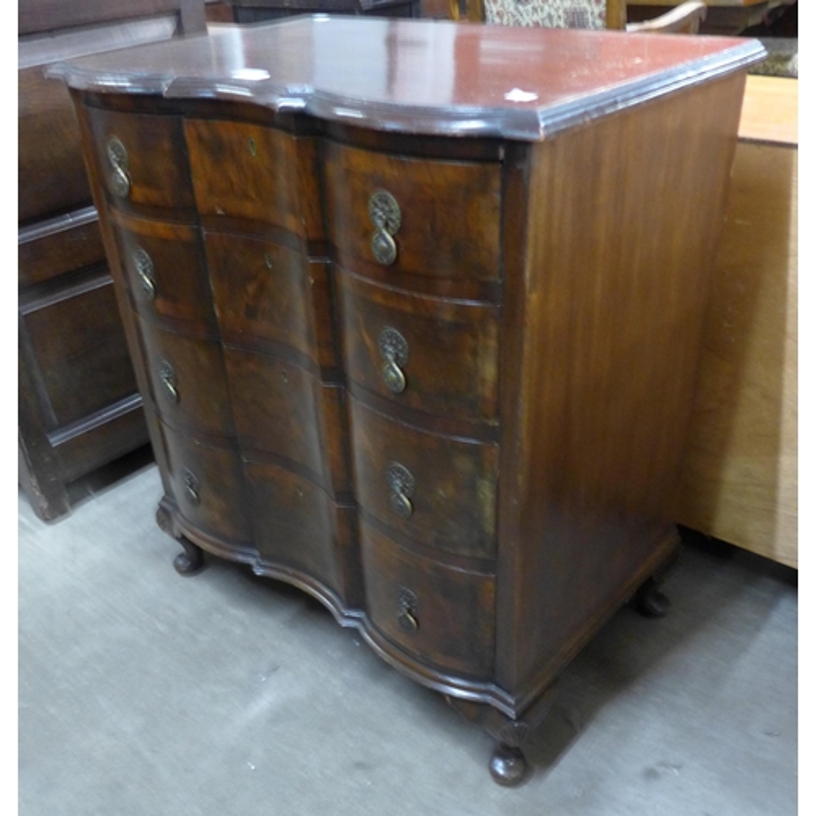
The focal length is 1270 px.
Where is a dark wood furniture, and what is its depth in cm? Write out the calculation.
Pixel: (420, 319)
Endpoints: (309, 18), (518, 776)
Size in the image = sqrt((518 - 309)**2 + (776 - 18)**2) = 786 px
Actual size ~ 88.0 cm
Distance = focal length * actual size / size in the image = 1270 * 88.0 / 786 = 142.2 cm
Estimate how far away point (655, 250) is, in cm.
139.3
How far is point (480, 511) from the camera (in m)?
1.380
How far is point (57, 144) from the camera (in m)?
1.892
